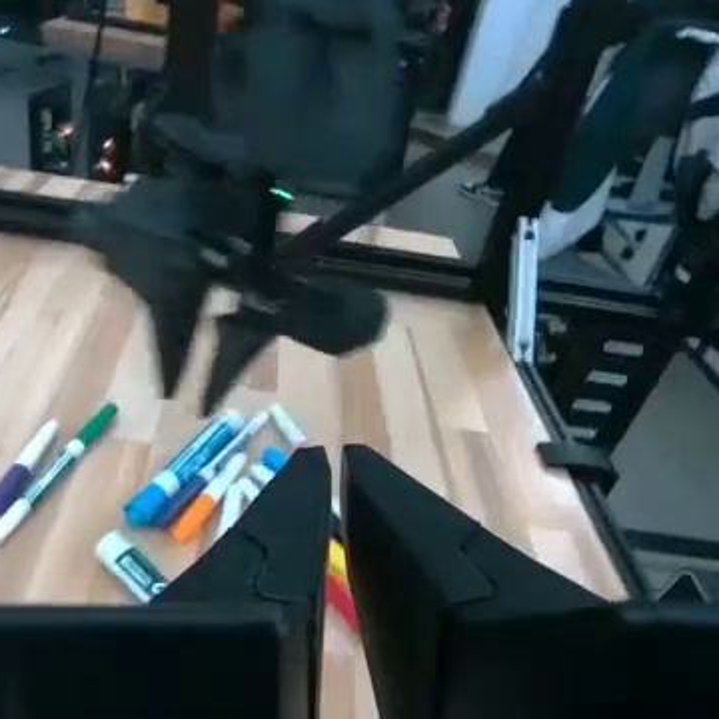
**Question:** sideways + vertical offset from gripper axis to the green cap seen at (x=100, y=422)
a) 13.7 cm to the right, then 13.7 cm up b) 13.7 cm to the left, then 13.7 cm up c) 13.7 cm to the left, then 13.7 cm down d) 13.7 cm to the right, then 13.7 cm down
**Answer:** c

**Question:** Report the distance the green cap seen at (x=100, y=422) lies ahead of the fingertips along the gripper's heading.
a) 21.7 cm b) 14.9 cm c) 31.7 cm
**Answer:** c

